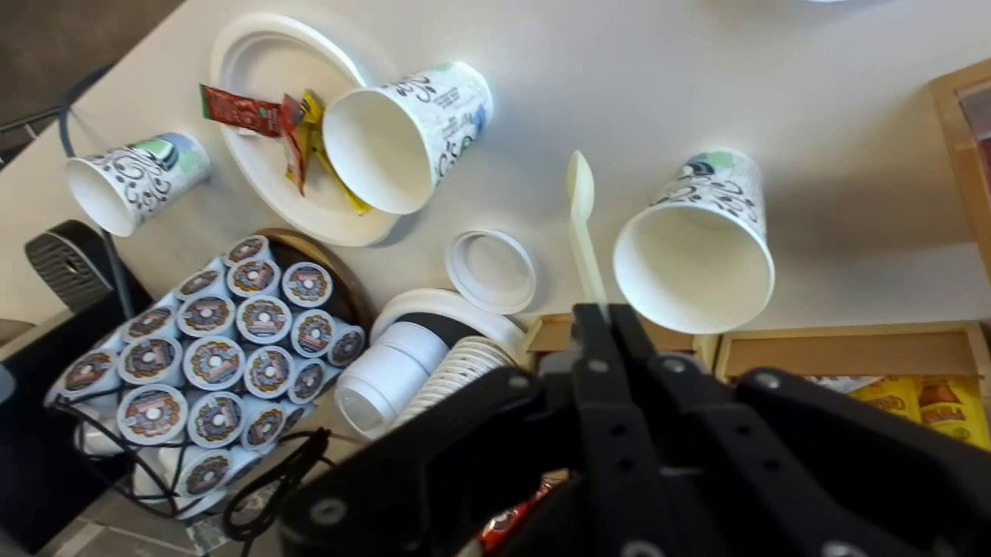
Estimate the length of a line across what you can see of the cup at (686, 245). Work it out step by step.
True size ≈ 8.9 cm
Endpoints: (612, 257), (766, 234)
Size in the image = √((766 − 612)² + (257 − 234)²) = 156 px
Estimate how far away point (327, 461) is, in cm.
80.5
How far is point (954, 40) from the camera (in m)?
0.307
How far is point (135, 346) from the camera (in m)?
0.511
